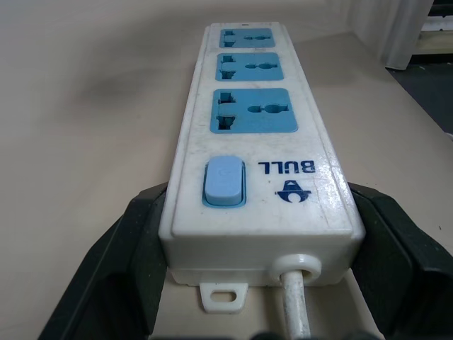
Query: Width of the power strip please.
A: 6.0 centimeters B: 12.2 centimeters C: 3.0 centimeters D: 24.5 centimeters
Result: A
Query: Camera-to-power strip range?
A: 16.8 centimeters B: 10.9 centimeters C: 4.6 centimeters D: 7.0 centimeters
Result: B
